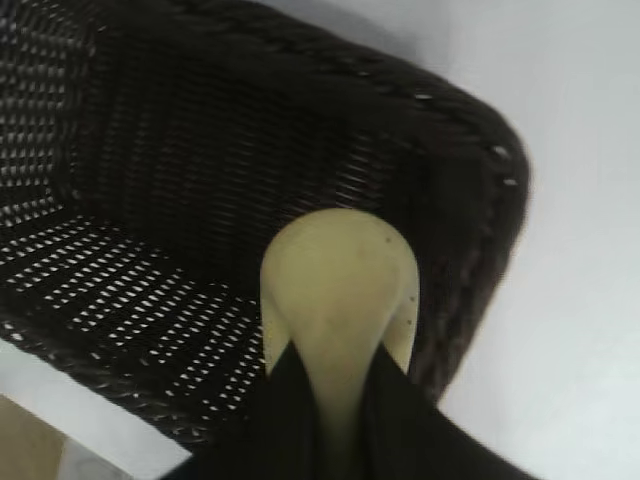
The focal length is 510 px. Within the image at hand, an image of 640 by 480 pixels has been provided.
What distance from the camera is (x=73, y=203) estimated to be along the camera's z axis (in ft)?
1.090

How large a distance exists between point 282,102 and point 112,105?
0.109 meters

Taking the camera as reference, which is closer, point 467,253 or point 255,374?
point 467,253

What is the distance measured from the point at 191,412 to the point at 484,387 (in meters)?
0.155

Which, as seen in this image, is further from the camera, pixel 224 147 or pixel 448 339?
pixel 224 147

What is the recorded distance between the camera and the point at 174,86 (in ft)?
0.990

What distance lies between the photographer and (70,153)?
327 mm

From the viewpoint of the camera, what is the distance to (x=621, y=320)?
259 mm

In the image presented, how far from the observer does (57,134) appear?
0.321 m

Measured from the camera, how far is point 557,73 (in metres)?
0.253

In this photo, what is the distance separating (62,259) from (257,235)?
0.112 metres

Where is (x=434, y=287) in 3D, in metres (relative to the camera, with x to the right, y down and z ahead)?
(0.044, 0.023, 0.203)

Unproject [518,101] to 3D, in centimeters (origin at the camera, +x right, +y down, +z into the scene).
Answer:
(9.8, -6.4, 25.9)

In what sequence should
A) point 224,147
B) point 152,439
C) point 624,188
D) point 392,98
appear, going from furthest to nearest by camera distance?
point 152,439 > point 224,147 > point 624,188 > point 392,98

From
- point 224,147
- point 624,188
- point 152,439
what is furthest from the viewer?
point 152,439

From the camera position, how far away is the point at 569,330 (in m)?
0.266

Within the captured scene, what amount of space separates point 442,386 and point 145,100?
0.234m

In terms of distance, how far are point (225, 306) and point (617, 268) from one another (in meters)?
0.210

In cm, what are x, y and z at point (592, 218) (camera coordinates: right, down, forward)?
(13.4, -0.5, 25.7)

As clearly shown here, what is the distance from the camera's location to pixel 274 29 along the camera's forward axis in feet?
0.599

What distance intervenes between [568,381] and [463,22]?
193 mm

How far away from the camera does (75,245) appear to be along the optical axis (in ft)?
1.016
